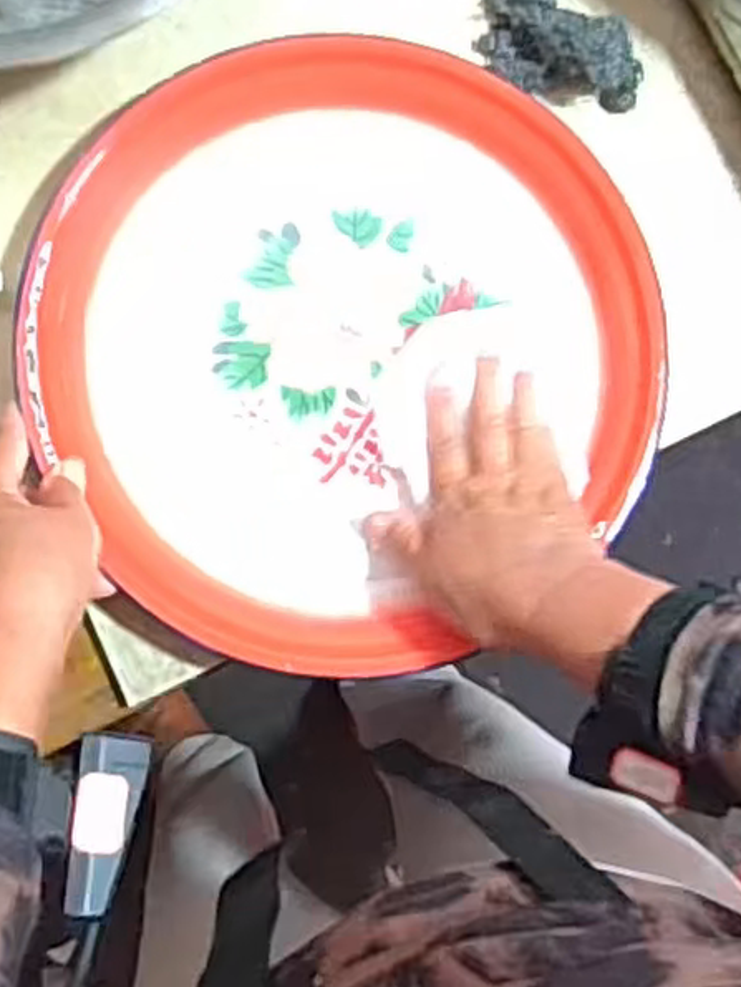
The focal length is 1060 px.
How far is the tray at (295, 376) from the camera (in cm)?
58.6
